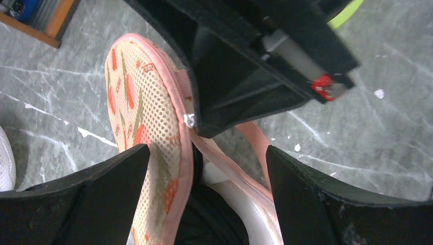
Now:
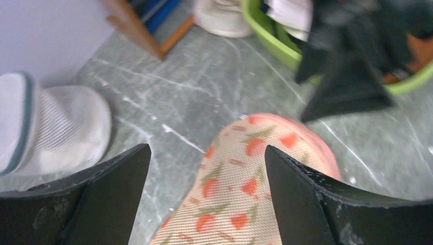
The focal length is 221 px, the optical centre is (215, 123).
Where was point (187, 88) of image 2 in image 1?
[95, 76]
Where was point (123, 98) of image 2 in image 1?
[24, 105]
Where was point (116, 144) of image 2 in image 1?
[31, 163]
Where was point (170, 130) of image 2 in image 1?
[88, 133]
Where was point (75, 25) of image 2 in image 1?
out of view
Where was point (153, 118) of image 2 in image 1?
[66, 123]
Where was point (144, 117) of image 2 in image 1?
[54, 124]
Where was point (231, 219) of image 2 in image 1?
hidden
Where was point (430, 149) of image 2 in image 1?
[376, 91]
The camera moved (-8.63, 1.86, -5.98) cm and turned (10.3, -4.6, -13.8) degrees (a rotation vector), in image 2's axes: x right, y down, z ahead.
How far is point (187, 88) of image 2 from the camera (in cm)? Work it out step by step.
Same point in image 1: (95, 76)
Lens distortion: small
With the camera's turn undone = (95, 76) rotated by (-10.3, 4.6, 13.8) degrees = (129, 94)
Disparity in x = 129 - 187 = -58 px
Pixels from centre = 129 - 215 = -86 px
Depth = (focal length * move right - pixels from centre * move ahead) / disparity = (221 * (-8.63) - (-86) * (-5.98)) / (-58) = (-1907.23 - 514.28) / (-58) = -2421.51 / (-58) = 41.8 cm
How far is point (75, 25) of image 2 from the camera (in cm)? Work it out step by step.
Same point in image 1: out of view, so can't triangulate
Estimated depth ~ 45.9 cm
